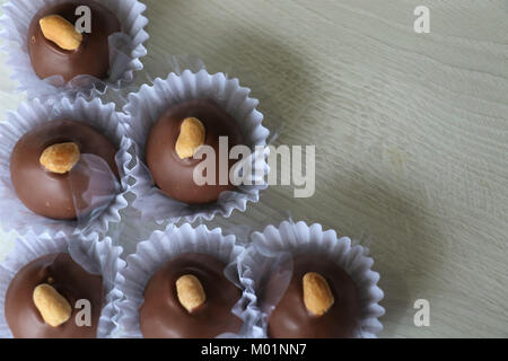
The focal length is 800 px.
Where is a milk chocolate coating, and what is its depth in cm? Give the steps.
Position in the image: (51, 183)
Endpoints: (25, 205), (90, 128)
Apparent size = √((90 − 25)² + (205 − 128)²) = 101 px
Physical size ≈ 3.1 cm
Depth = focal length × physical size / apparent size = 800 × 3.1 / 101 = 24.6 cm
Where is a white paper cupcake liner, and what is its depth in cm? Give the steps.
Position in the image: (178, 94)
Endpoints: (191, 222), (200, 70)
Apparent size = √((200 − 191)² + (222 − 70)²) = 152 px
Physical size ≈ 5.0 cm
Depth = focal length × physical size / apparent size = 800 × 5.0 / 152 = 26.3 cm
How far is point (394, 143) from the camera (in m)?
0.28
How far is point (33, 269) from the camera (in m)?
0.25
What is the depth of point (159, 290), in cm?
24.1
